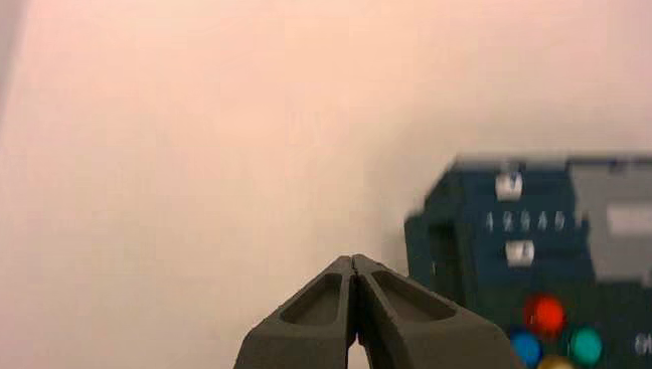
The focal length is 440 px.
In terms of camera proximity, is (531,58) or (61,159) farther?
(531,58)

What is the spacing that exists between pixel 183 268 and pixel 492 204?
0.952 feet

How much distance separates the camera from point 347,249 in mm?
434

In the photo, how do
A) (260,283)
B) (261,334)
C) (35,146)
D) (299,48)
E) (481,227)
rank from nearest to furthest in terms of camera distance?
(261,334), (481,227), (260,283), (35,146), (299,48)

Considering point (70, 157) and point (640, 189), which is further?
point (70, 157)

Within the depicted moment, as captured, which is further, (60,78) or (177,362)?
(60,78)

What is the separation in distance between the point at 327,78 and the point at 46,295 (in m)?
0.37

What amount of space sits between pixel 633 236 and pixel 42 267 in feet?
1.75

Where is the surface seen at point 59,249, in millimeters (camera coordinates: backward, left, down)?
(-419, 259, 64)

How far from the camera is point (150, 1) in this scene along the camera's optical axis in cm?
55.1

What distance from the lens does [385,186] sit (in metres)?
0.47

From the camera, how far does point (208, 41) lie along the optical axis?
530 millimetres

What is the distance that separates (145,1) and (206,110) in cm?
18.3

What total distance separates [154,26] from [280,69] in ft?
0.55

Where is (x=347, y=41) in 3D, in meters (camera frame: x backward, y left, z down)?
(-0.541, -0.027, -0.176)

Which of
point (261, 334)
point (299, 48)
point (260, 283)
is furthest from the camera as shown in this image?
point (299, 48)

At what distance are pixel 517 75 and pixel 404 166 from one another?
19.5cm

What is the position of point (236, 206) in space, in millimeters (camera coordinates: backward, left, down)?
(-447, 91, 23)

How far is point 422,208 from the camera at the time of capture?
45.7 centimetres

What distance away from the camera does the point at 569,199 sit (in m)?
0.38

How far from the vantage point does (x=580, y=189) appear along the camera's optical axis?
0.38 m

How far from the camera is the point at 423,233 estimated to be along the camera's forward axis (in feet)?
1.17

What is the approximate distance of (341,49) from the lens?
0.54 m
